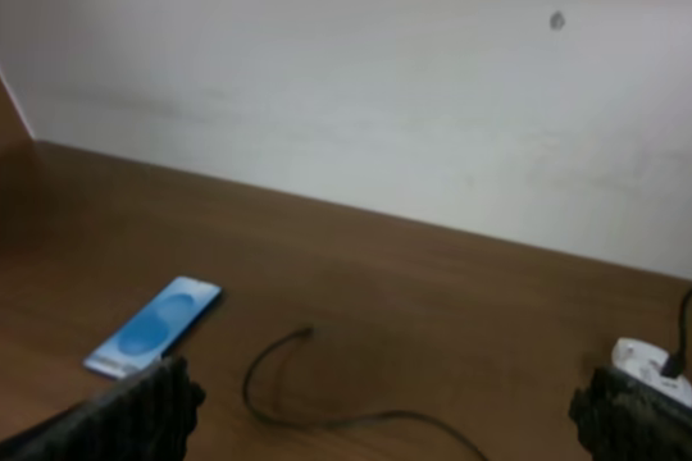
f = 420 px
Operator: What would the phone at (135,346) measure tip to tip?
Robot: Approx. 156 mm.
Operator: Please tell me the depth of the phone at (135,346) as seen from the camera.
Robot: Approx. 478 mm.
